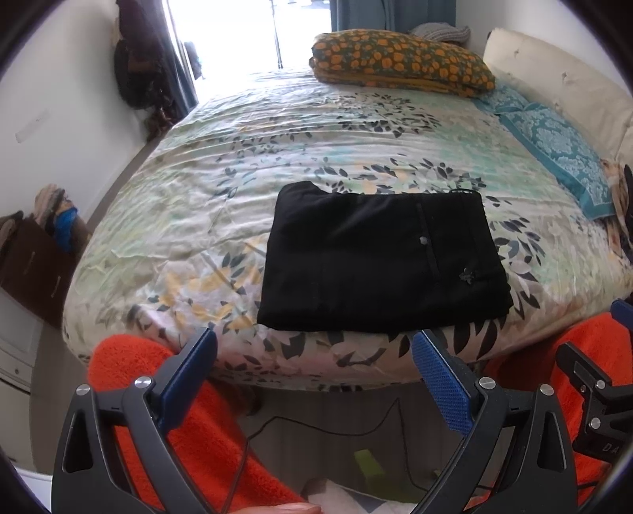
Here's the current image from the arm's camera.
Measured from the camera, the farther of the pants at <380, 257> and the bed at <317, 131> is the bed.
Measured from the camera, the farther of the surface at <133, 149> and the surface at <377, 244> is the surface at <133, 149>.
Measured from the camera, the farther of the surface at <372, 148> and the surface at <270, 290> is the surface at <372, 148>.
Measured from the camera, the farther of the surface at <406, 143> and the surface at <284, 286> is the surface at <406, 143>.
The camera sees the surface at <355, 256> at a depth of 29.3 cm.
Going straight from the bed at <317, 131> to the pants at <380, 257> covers 47.7 cm.
